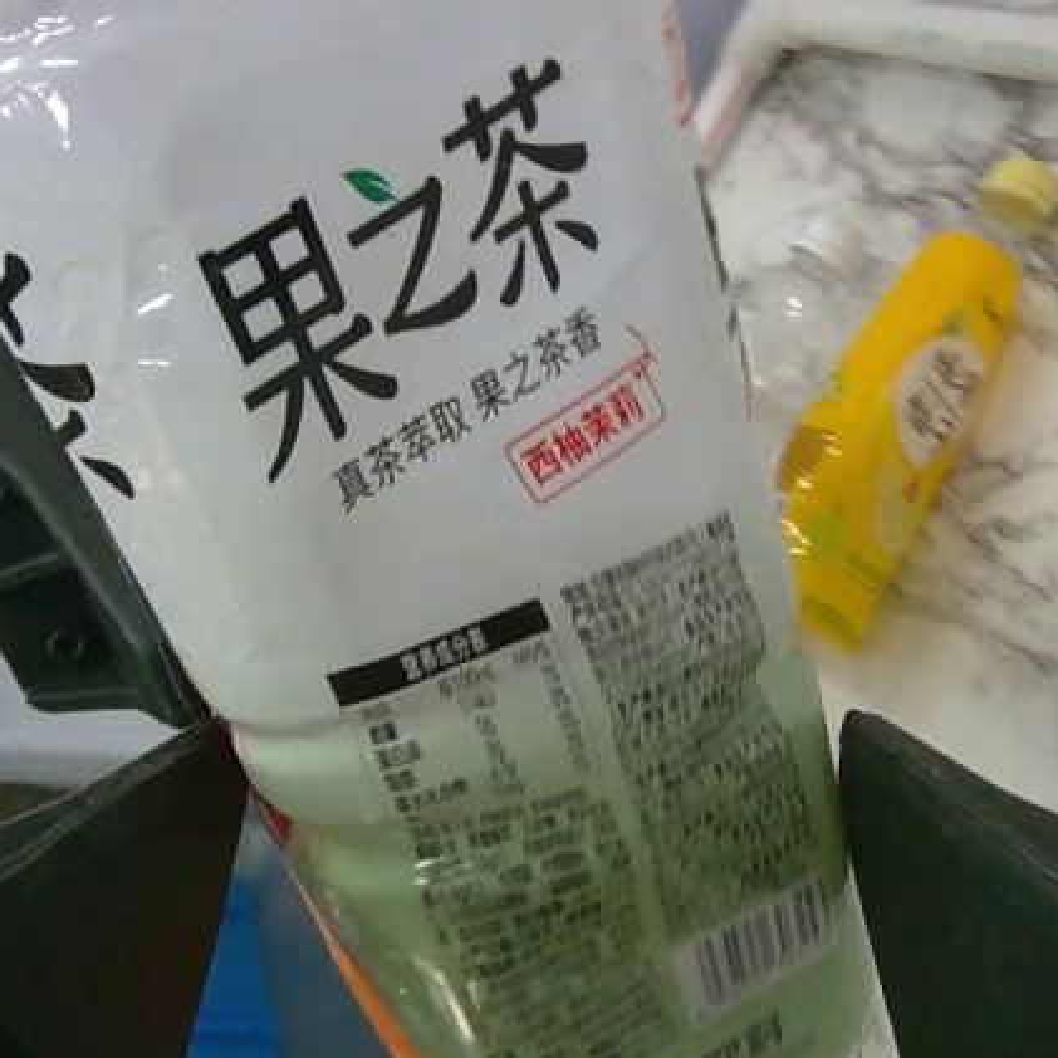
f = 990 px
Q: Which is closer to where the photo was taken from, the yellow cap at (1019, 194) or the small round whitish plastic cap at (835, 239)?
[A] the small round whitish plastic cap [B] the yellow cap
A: B
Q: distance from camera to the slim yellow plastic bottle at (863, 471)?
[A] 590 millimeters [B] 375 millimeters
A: B
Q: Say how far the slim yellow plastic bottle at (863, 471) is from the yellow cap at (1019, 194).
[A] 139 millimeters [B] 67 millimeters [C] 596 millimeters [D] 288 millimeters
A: A
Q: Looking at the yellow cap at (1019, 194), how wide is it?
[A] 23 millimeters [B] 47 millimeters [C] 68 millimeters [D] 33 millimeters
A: D
